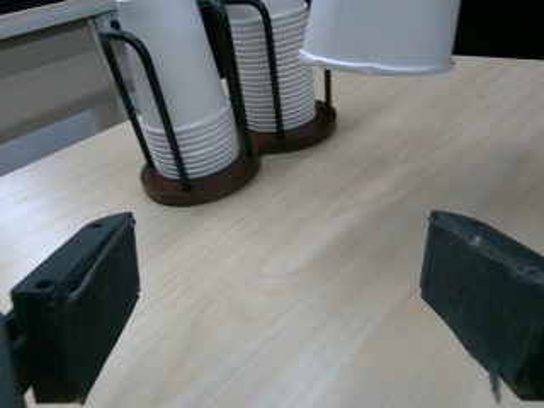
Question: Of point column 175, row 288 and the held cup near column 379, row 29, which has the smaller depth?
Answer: The held cup near column 379, row 29.

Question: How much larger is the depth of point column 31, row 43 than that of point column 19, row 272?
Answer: 105.7 centimeters.

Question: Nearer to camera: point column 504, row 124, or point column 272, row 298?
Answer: Point column 272, row 298.

